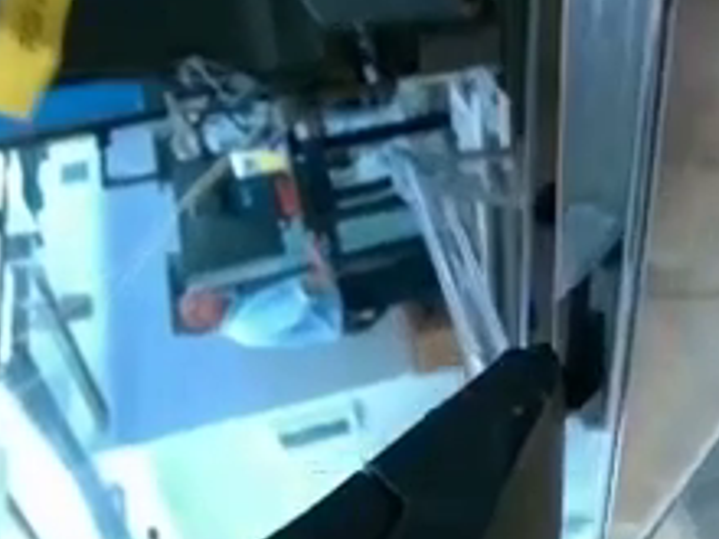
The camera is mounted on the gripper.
estimated depth of the point at [223, 491] (m) ... 4.0
estimated depth of the point at [86, 269] (m) ... 3.9
estimated depth of the point at [308, 445] (m) ... 4.0
estimated depth of the point at [263, 465] (m) ... 4.0
estimated depth of the point at [31, 507] (m) ... 3.9
